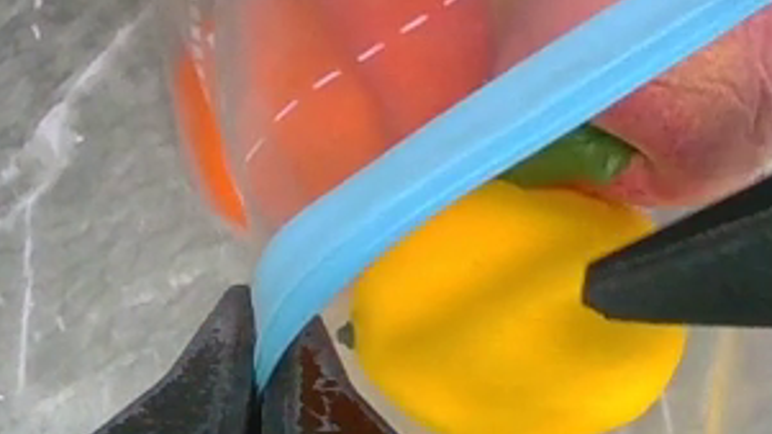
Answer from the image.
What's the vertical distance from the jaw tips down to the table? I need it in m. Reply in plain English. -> I'd estimate 0.211 meters.
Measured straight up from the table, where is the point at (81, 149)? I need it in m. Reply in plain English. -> It's 0.000 meters up.
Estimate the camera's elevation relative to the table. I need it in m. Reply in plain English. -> The camera is at 0.354 meters.
